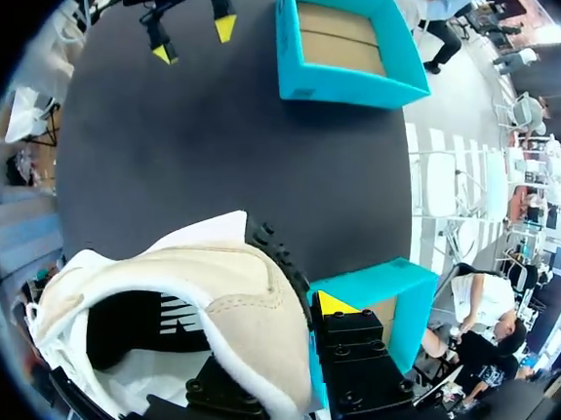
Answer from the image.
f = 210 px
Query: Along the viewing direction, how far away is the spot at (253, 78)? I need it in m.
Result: 0.372 m
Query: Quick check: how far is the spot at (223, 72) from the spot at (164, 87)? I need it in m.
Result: 0.137 m
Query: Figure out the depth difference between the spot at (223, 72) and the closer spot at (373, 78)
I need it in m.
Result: 0.081 m
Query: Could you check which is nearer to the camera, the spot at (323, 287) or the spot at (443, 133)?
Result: the spot at (323, 287)
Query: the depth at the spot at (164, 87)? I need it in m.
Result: 0.339 m
